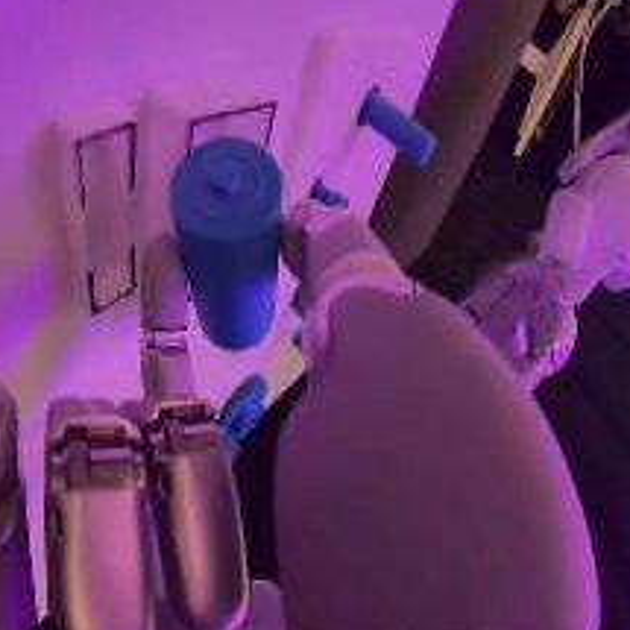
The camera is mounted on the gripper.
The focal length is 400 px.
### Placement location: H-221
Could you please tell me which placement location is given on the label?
The placement location given is H-221.

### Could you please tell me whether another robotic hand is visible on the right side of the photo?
Yes, another robotic hand is visible on the right side.

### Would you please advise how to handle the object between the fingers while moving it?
Please keep a steady, gentle grip and move it slowly so that it doesn't slip or knock into anything nearby.

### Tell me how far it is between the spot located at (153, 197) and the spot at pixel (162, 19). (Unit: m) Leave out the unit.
0.05

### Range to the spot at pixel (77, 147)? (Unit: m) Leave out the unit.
0.09

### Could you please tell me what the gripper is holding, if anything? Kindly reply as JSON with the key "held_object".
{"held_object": "blue cylinder"}

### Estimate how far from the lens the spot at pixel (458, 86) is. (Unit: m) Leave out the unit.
0.38

